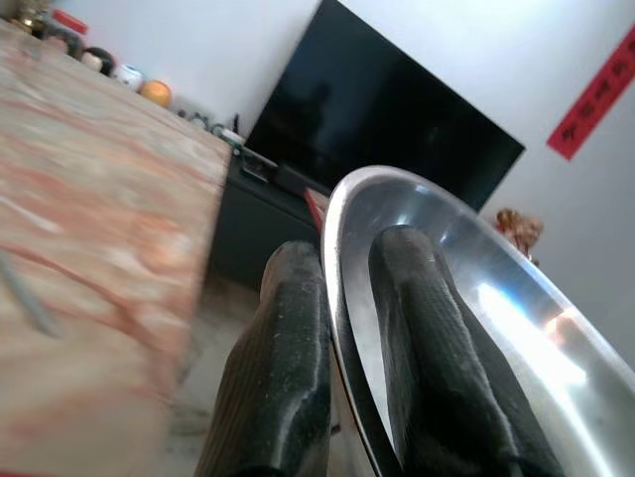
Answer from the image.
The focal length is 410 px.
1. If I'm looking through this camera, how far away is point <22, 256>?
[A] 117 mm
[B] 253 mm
[B] 253 mm
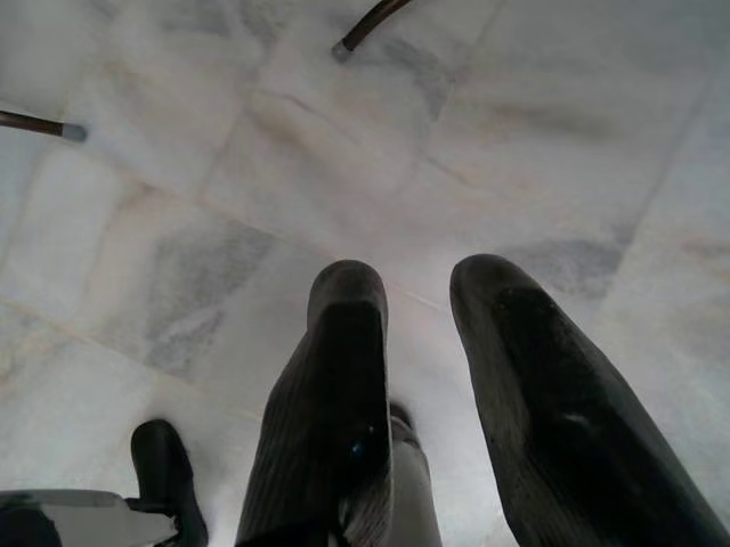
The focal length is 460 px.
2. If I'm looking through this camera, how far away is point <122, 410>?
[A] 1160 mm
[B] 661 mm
[B] 661 mm
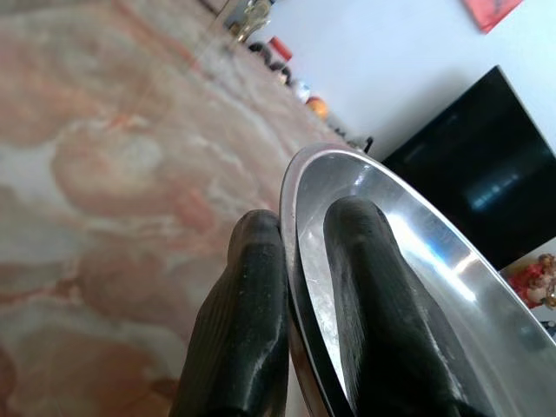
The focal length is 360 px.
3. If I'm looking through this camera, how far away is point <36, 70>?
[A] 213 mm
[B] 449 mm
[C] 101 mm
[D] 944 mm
[A] 213 mm
